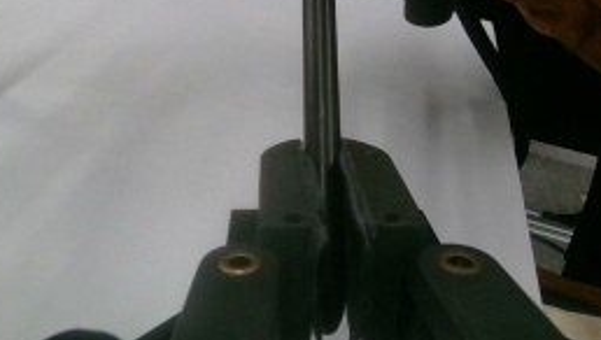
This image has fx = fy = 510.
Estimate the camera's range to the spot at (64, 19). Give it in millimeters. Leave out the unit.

342

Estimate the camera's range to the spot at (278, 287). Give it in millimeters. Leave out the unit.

67

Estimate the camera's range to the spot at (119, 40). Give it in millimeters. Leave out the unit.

336

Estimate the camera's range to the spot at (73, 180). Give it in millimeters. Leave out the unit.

229

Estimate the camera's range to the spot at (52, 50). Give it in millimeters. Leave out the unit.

310

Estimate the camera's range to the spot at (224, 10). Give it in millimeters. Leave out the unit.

405

